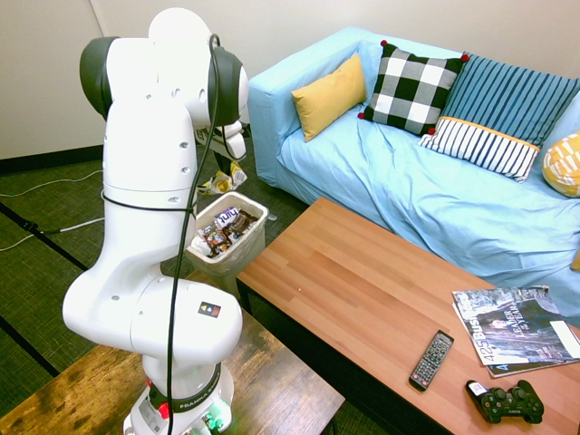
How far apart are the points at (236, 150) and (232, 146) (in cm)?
1.8
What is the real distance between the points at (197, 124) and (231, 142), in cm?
11.8
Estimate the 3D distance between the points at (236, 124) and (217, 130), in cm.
5.0
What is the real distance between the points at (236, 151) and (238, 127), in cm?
6.6
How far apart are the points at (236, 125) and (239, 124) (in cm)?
1.2
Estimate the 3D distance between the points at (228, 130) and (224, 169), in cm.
18.0
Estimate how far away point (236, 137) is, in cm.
96.6
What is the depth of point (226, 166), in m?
1.092
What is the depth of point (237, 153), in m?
0.986
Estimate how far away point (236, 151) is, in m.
0.980
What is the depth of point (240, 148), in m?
0.985
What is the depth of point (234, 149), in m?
0.973
